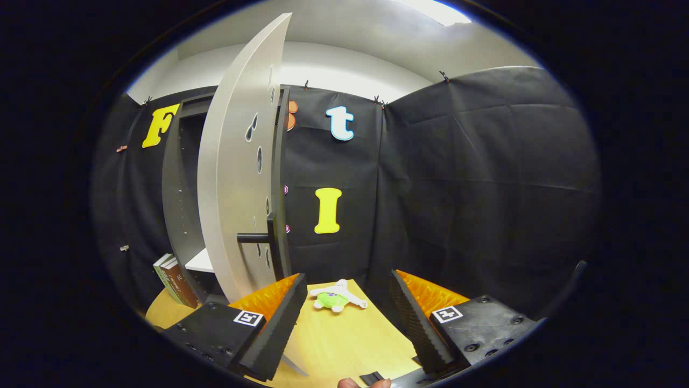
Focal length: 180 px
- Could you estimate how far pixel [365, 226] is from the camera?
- 1.293 m
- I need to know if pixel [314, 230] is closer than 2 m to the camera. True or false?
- true
